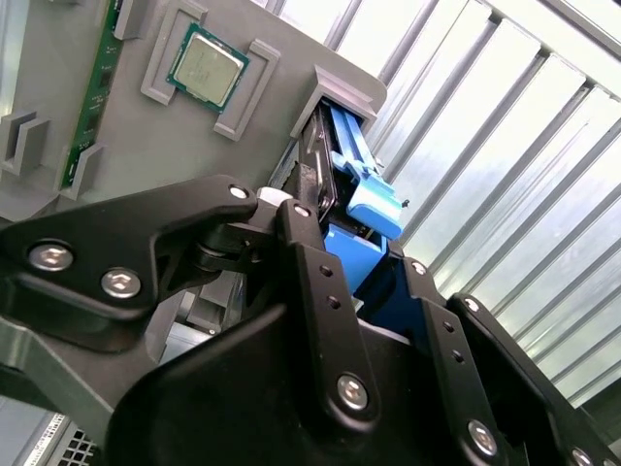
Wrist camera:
how far away is the blue bracket at pixel x=374, y=206 from the camera in this shot -> 0.122 meters
teleop here, will the processor chip fit between the pads at 0.026 meters open? (yes/no) -> no
Please determine how far apart the processor chip at pixel x=208, y=68 and the blue bracket at pixel x=374, y=206 are. -> 0.154 meters
